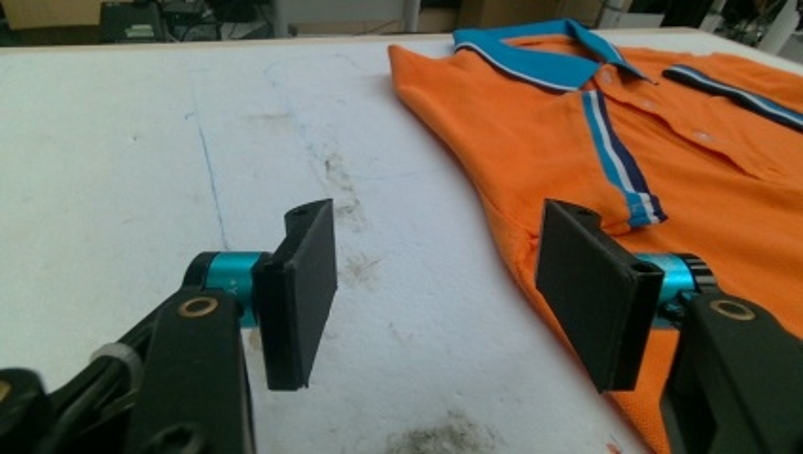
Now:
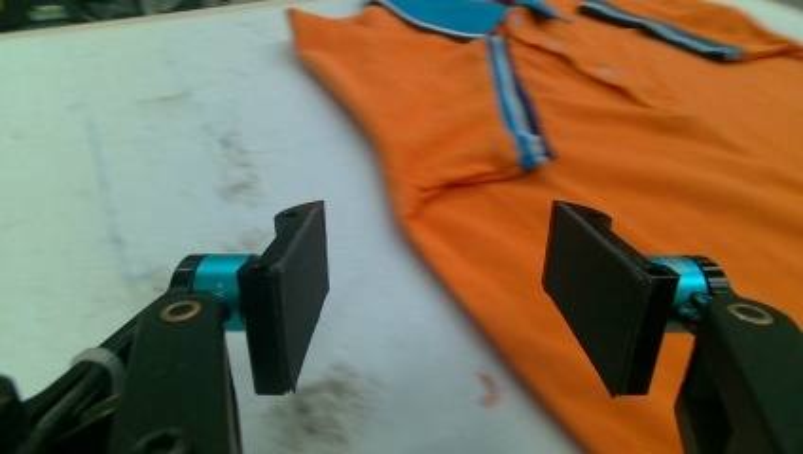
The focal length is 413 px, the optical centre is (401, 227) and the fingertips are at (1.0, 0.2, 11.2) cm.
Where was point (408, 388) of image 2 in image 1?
[530, 448]
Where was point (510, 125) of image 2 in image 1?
[614, 180]
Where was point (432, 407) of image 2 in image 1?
out of view
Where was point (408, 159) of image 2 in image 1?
[514, 203]
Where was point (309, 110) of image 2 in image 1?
[408, 142]
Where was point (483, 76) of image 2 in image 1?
[581, 128]
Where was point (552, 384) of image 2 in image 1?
out of view
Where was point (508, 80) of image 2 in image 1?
[606, 135]
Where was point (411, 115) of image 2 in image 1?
[512, 158]
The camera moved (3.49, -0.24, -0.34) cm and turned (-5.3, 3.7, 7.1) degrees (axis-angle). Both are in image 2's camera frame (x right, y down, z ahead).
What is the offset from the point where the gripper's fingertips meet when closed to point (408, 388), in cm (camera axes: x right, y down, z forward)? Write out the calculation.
Match in image 1: (530, 448)
Lens distortion: small
With the camera's turn undone = (530, 448) rotated by (5.3, -3.7, -7.1) degrees = (519, 383)
Parallax in x = 519 − 408 = 111 px
Pixels from centre = 519 − 401 = 118 px
Depth = (focal length × move right − pixels from centre × move ahead) ÷ parallax = (413 × 3.49 − 118 × (-0.34)) ÷ 111 = (1441.37 − (-40.12)) ÷ 111 = 1481.49 ÷ 111 = 13.3 cm
Right of the camera = (x − centre x) × depth ÷ focal length = (408 − 401) × 13.3 ÷ 413 = 0.2 cm
Down from the camera = (y − centre y) × depth ÷ focal length = (388 − 227) × 13.3 ÷ 413 = 5.2 cm
From the fingertips = (right, down, depth) − fingertips = (0.2, 5.2, 13.3) − (1.0, 0.2, 11.2) = (-0.8, 5.0, 2.1) cm
Between the fingers? no
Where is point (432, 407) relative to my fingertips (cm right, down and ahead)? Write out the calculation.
Match in image 1: out of view, so can't triangulate
Depth by eye ≈ 12.8 cm
Right of the camera = (x − centre x) × depth ÷ focal length = (432 − 401) × 12.8 ÷ 413 = 1.0 cm
Down from the camera = (y − centre y) × depth ÷ focal length = (407 − 227) × 12.8 ÷ 413 = 5.6 cm
From the fingertips = (right, down, depth) − fingertips = (1.0, 5.6, 12.8) − (1.0, 0.2, 11.2) = (0.0, 5.4, 1.6) cm
Between the fingers? no
